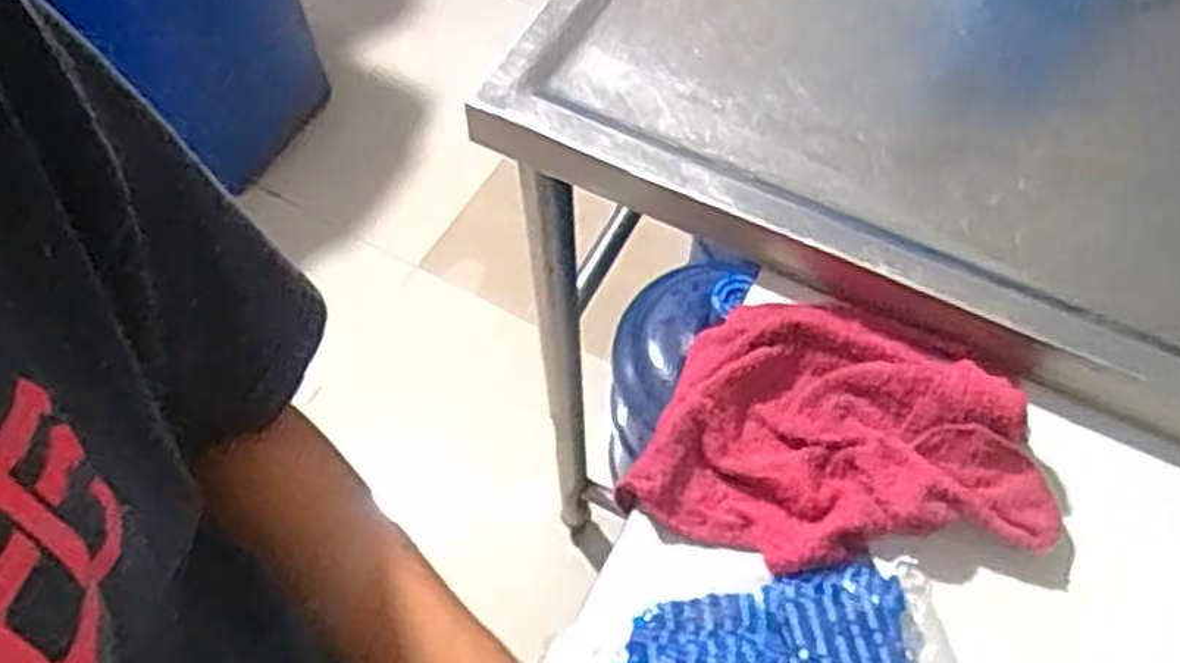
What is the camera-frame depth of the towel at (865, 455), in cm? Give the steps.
Edge pixels: (673, 390), (1060, 537)
Actual size across the line of sight ≈ 22.6 cm
Apparent size = √((1060 − 673)² + (537 − 390)²) = 414 px
Focal length ≈ 1000 px
Distance from the camera = focal length × actual size ÷ apparent size = 1000 × 22.6 ÷ 414 = 54.6 cm
